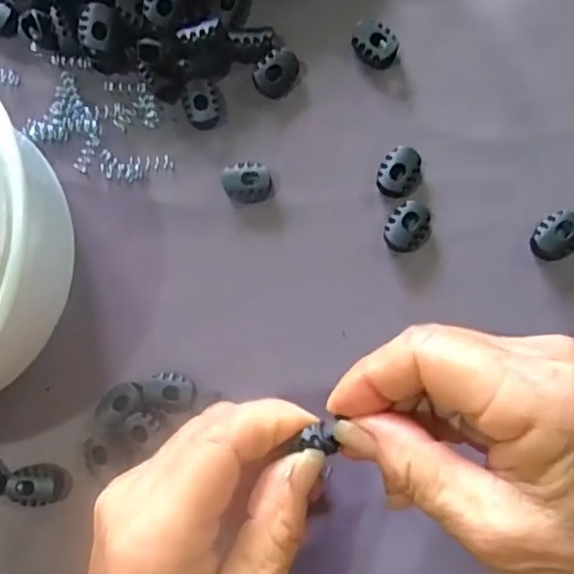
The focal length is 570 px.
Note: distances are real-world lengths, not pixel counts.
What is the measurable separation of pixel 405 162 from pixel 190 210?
100mm

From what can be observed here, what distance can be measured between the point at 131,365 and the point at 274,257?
0.267 feet

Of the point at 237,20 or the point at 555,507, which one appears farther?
the point at 237,20

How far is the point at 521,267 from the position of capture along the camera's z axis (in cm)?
24.9

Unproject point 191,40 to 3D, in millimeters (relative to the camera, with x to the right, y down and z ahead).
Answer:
(-42, -109, 253)

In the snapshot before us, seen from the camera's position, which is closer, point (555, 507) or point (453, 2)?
point (555, 507)

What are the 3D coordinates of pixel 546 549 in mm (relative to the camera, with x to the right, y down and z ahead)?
(69, 70, 152)

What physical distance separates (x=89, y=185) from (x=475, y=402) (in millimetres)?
199

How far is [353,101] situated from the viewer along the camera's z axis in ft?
0.864

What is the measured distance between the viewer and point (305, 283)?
26.2 centimetres

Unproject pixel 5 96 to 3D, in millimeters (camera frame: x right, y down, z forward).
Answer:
(-136, -92, 276)

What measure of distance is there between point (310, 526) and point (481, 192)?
0.531 ft

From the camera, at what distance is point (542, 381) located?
0.151m

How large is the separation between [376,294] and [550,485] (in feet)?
0.392

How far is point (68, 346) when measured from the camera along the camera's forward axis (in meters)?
0.263

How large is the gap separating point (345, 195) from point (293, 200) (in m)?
0.024

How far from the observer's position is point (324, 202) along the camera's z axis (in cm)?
26.1

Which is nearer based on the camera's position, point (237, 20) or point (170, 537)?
point (170, 537)

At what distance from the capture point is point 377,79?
0.868ft

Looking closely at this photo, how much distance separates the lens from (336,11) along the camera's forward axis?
0.893 ft

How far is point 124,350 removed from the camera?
0.260 m
